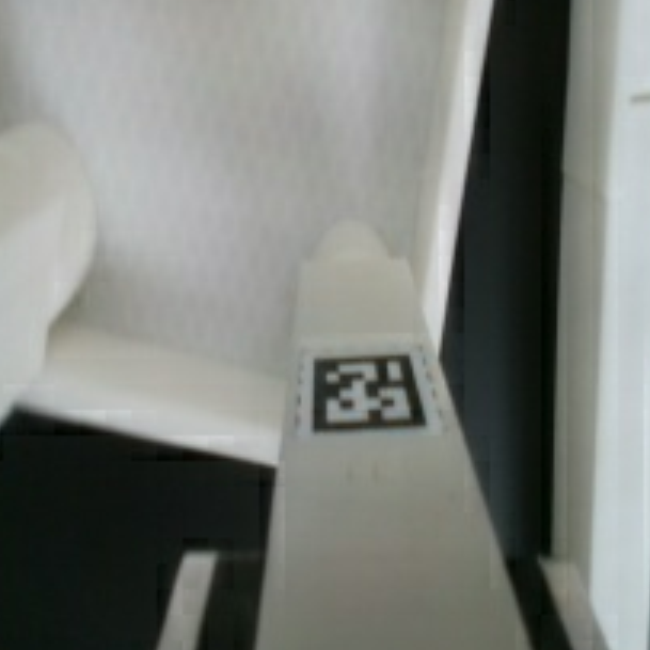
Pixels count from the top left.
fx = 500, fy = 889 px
Prompt: Depth-wise, pixel (273, 411) or pixel (168, 526): which comes first?
(a) pixel (168, 526) (b) pixel (273, 411)
Response: (b) pixel (273, 411)

Prompt: Could you estimate how far the tabletop @ (171, 376) is from the camera?
(a) 14.0 in (b) 3.0 in (c) 6.5 in (d) 30.0 in
Response: (c) 6.5 in

Prompt: Quick one: pixel (184, 481) or pixel (597, 62), which is farther out from the camera?
(a) pixel (597, 62) (b) pixel (184, 481)
Response: (b) pixel (184, 481)

